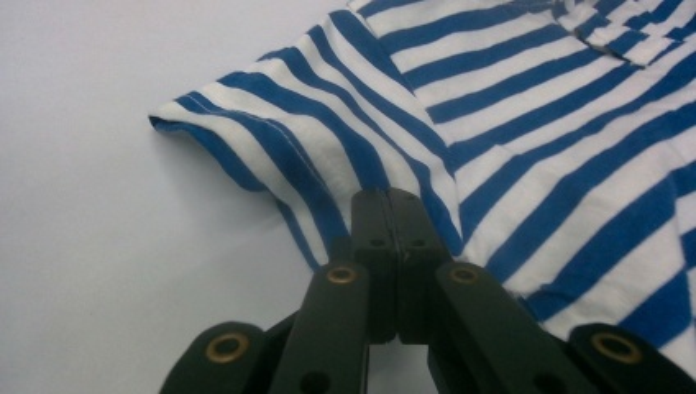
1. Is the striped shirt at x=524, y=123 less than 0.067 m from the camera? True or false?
False.
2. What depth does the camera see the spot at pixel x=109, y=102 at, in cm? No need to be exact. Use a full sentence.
In camera coordinates, the spot at pixel x=109, y=102 has a depth of 13 cm.
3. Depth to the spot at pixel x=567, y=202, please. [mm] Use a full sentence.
The spot at pixel x=567, y=202 has a depth from the camera of 117 mm.
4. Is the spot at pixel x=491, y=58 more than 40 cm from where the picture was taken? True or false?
False.
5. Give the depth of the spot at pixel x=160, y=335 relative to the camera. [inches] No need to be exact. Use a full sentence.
The distance between the lens and the spot at pixel x=160, y=335 is 4 in.
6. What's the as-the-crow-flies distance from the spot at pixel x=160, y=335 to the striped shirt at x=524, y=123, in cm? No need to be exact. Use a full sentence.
The 3D distance between the spot at pixel x=160, y=335 and the striped shirt at x=524, y=123 comes to 15 cm.
